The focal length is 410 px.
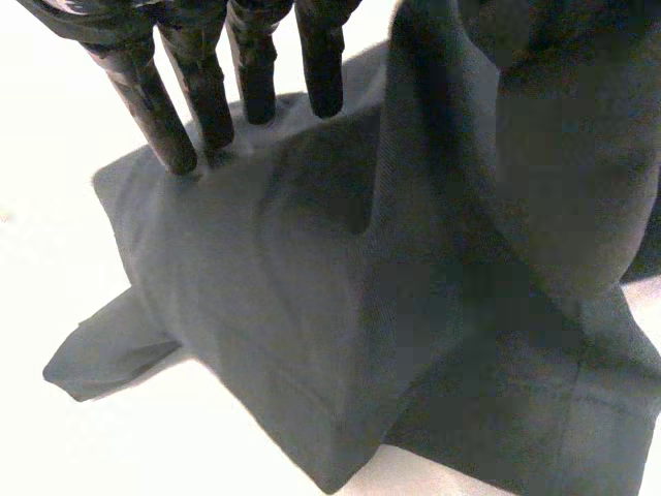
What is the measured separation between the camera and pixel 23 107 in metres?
0.586

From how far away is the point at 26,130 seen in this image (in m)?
0.602
